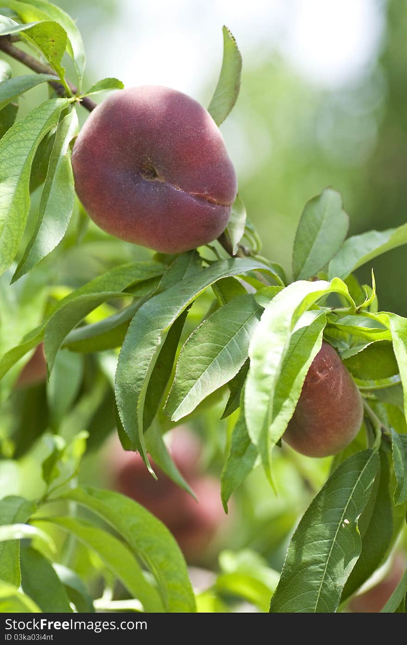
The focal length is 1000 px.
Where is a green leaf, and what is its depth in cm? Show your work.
Position in the image: (154, 337)
Edge pixels: (117, 407), (222, 260)
Apparent size = sqrt((222 - 117)^2 + (407 - 260)^2) = 181 px
True size ≈ 6.7 cm
Distance from the camera = focal length * true size / apparent size = 1000 * 6.7 / 181 = 37.0 cm
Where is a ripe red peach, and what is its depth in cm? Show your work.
Position in the image: (155, 169)
Edge pixels: (99, 105), (212, 239)
Apparent size = sqrt((212 - 99)^2 + (239 - 105)^2) = 175 px
True size ≈ 7.0 cm
Distance from the camera = focal length * true size / apparent size = 1000 * 7.0 / 175 = 40.0 cm
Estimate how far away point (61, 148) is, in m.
0.40
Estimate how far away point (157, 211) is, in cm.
39.6
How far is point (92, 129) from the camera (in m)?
0.40
